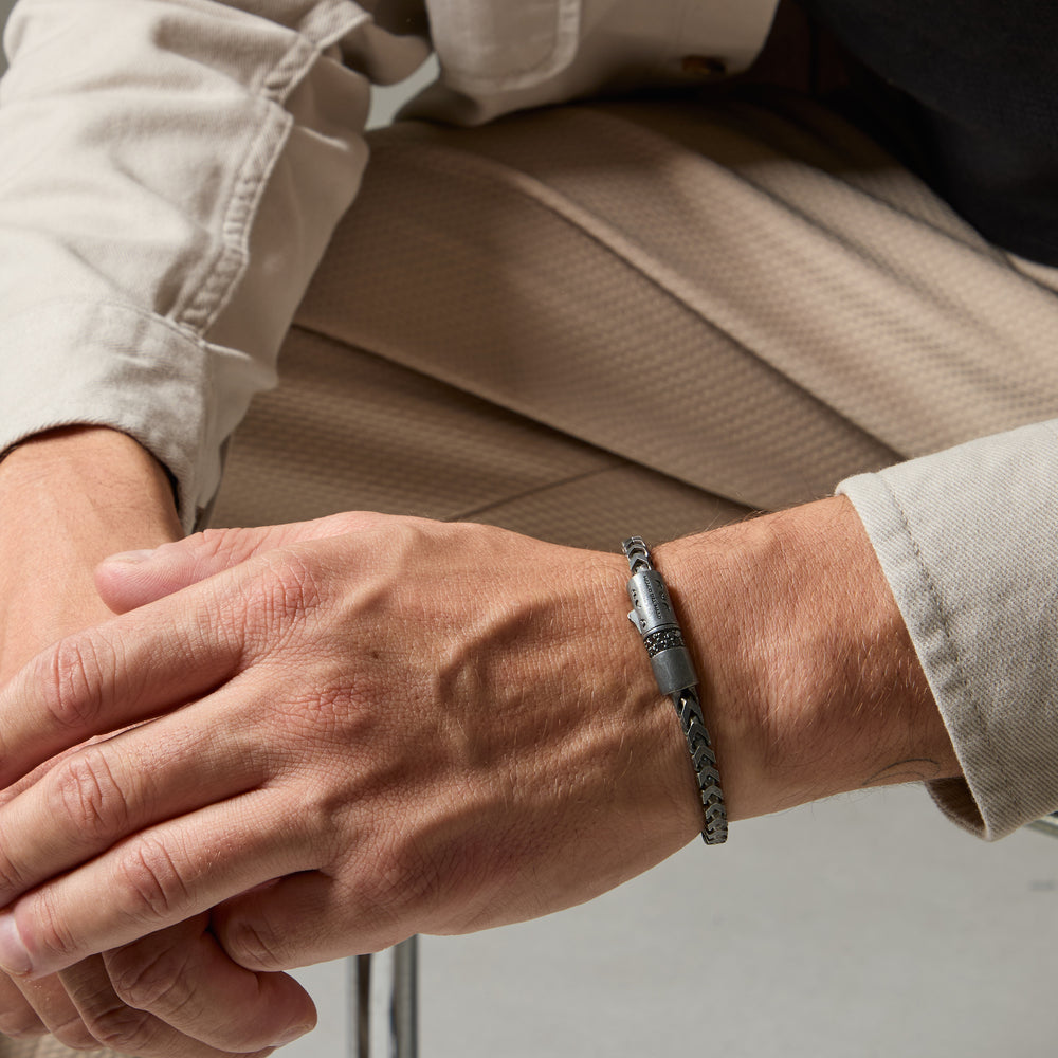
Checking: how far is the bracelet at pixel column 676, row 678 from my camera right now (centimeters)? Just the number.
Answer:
35
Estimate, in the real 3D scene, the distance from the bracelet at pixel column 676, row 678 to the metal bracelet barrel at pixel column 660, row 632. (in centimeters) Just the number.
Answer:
1
